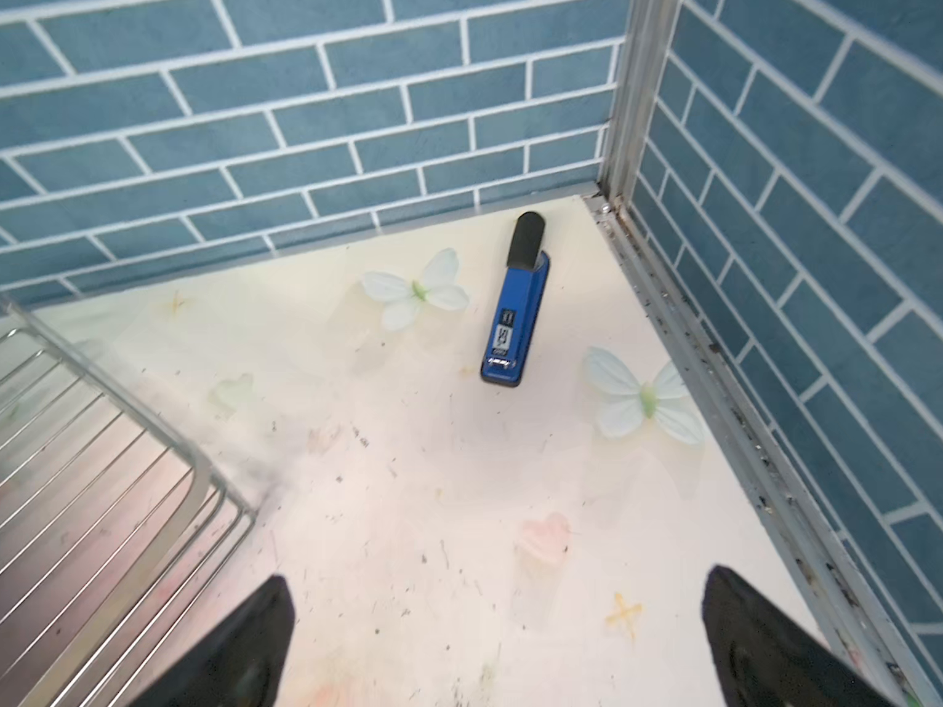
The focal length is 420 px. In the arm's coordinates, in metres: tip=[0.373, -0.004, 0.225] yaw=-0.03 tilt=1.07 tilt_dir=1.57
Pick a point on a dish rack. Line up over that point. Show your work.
Dish rack: at (71, 523)
Where the gripper would land: (508, 637)
Offset right in the image ≈ -0.337 m
Offset up in the image ≈ 0.074 m
Image right, in the arm's axes = (cos(yaw), sin(yaw)) = (cos(-0.03), sin(-0.03)) = (1.000, -0.030)
Image up, in the arm's axes = (-sin(yaw), cos(yaw)) = (0.030, 1.000)
Move = offset right · image right + offset up · image up = -0.337 · (1.000, -0.030) + 0.074 · (0.030, 1.000) = (-0.335, 0.084) m
New position = tip + move = (0.373, -0.004) + (-0.335, 0.084) = (0.038, 0.080) m
Distance to move = √((-0.335)² + 0.084²) = 0.345 m
Already lined up (within 0.02 m)? 0.345 ≥ 0.02, so no
